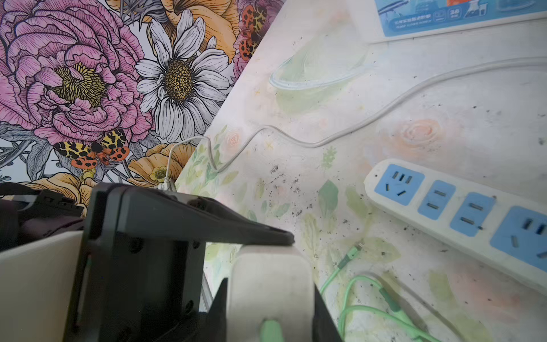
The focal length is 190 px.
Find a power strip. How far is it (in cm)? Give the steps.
Position in the image: (493, 223)
Endpoints: (451, 245), (483, 185)
Size in the image = sqrt((483 - 451)^2 + (245 - 185)^2) = 68 px
Physical size: about 5.4 cm
Depth = focal length * physical size / size in the image = 190 * 5.4 / 68 = 15.1 cm
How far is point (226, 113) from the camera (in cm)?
58.0
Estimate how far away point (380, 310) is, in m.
0.19
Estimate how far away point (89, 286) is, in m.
0.09
